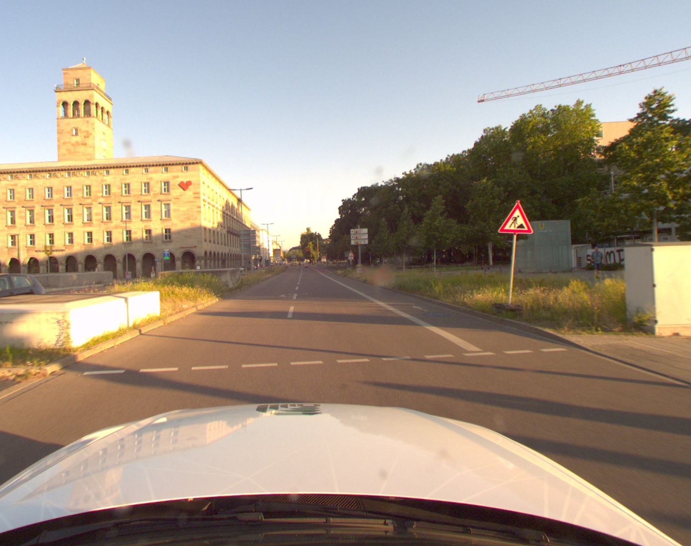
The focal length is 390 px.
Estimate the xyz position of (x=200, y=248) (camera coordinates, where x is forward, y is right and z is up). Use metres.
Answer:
(65.31, -25.62, 4.18)

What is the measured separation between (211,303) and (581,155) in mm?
69073

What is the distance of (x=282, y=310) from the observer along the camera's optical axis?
13136 mm

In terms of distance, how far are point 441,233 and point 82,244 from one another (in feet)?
205

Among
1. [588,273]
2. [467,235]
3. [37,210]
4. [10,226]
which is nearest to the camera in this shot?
[588,273]

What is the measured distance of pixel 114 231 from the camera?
63.4 meters

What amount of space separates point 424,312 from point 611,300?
4422 mm

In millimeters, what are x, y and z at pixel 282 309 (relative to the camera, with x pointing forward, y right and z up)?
(13211, -2231, -1230)

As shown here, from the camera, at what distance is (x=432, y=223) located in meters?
30.2

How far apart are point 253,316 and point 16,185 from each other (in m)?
76.5

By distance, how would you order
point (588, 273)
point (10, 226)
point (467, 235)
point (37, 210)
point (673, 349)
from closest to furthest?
point (673, 349), point (588, 273), point (467, 235), point (37, 210), point (10, 226)

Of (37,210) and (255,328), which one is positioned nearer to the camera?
(255,328)

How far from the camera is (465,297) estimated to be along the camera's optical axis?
1337 centimetres

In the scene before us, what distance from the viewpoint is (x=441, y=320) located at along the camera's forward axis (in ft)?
35.7

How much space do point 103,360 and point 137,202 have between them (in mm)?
68024

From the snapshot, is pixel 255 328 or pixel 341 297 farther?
pixel 341 297

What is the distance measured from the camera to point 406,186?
64068mm

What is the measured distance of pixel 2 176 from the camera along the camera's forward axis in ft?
199

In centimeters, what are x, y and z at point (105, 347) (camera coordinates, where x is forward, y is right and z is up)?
(634, -420, -129)

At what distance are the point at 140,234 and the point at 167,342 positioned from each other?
65.9m

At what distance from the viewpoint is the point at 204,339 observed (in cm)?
769

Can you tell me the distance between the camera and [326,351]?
22.5 feet

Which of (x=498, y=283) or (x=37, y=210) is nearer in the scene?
(x=498, y=283)
